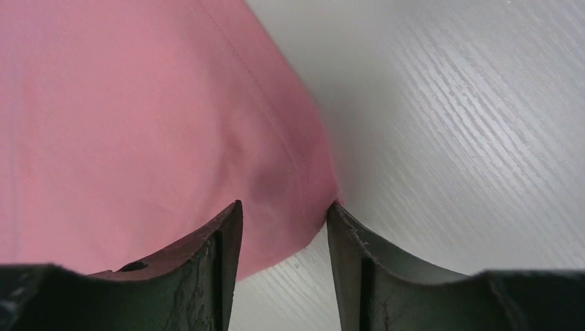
how far past the surface at (546, 121) is the surface at (211, 158), depth-wise
[cm] Digits only.
4.5
How far back from the lens is the surface at (407, 213), in cm? Digits only.
14.0
Quick one: depth of the surface at (343, 45), in cm? Digits only.
13.2
How far apart, point to point, are the surface at (417, 90) and the surface at (546, 121), in cm? Digits only.
5.1
What's the camera depth reading for the surface at (417, 90), in cm? Digits only.
12.8
